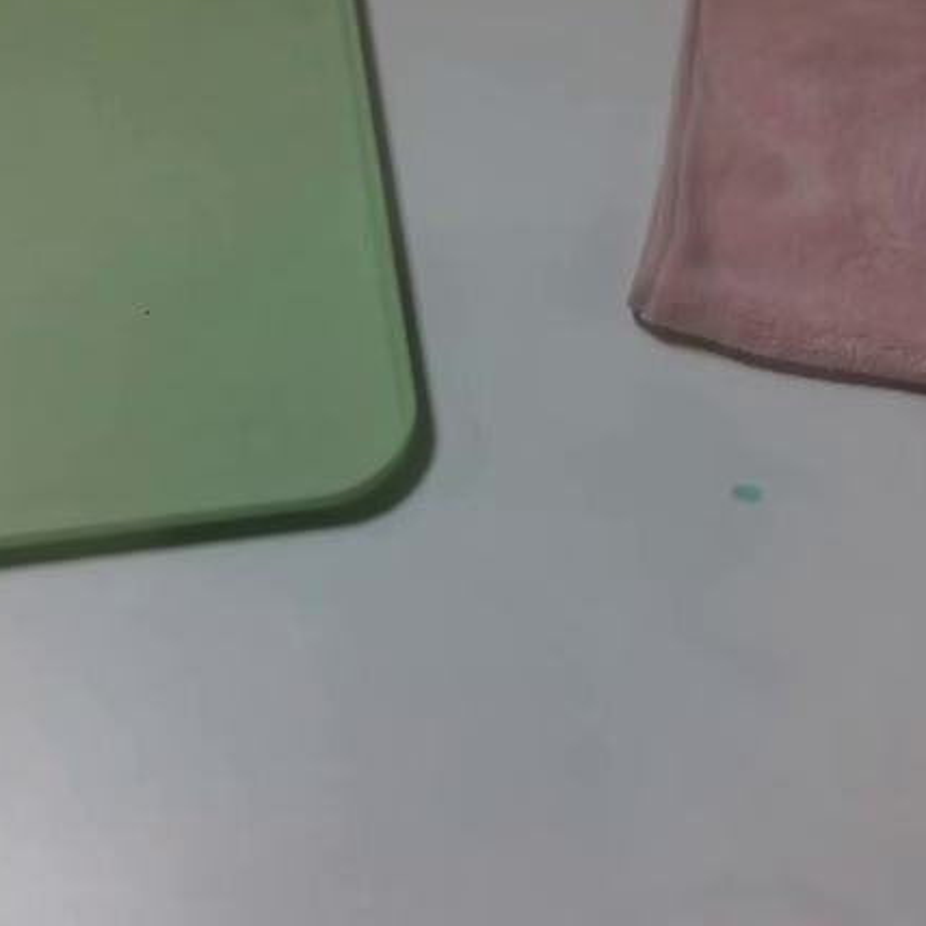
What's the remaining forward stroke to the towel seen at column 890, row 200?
13.5 in
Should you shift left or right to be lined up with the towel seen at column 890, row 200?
right
